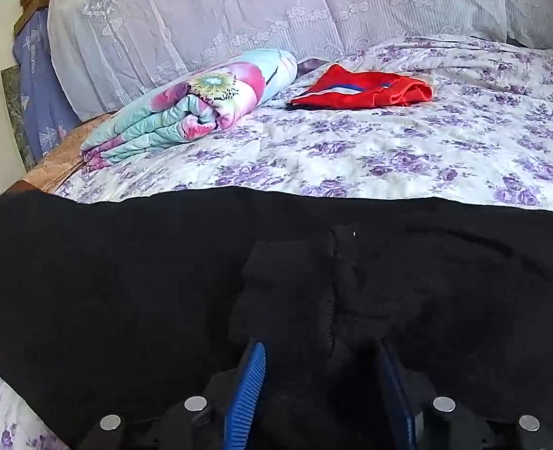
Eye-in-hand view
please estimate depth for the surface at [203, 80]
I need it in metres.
The depth is 0.455 m.
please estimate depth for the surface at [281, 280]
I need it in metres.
The depth is 0.140 m.
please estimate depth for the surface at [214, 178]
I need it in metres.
The depth is 0.320 m.
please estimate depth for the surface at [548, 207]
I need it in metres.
The depth is 0.157 m.
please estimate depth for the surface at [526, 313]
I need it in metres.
The depth is 0.092 m.
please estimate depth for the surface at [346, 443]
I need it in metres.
The depth is 0.078 m.
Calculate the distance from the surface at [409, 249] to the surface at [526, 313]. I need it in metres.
It comes to 0.067 m.
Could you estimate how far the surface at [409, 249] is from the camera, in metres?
Around 0.140 m.
